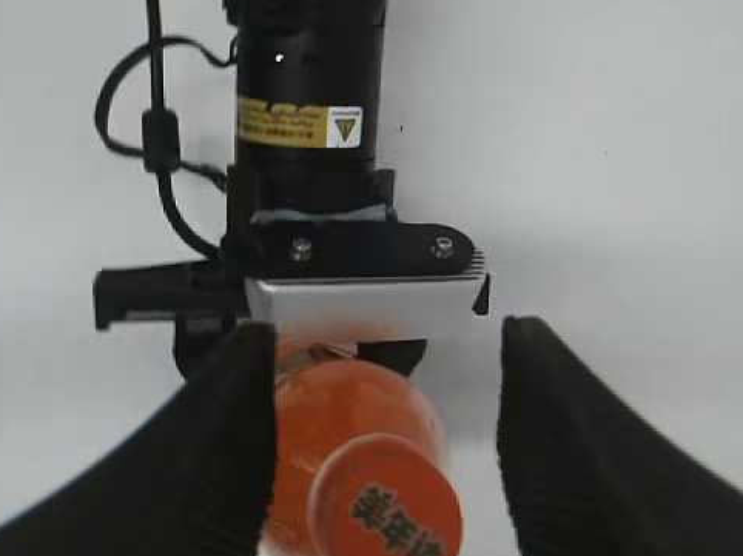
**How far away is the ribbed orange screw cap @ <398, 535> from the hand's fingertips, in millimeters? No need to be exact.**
44 millimeters

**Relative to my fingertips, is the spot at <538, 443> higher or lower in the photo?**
lower

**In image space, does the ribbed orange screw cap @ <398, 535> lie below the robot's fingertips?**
yes

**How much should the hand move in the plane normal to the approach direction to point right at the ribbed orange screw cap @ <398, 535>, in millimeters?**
1 millimeter to the right / 43 millimeters down

